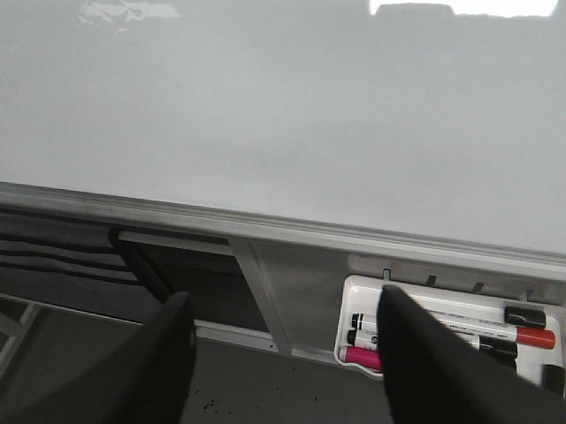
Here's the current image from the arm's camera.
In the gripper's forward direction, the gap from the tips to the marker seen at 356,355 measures 21.7 centimeters.
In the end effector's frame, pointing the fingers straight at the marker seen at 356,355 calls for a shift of 6.5 centimeters to the right and 19.4 centimeters down.
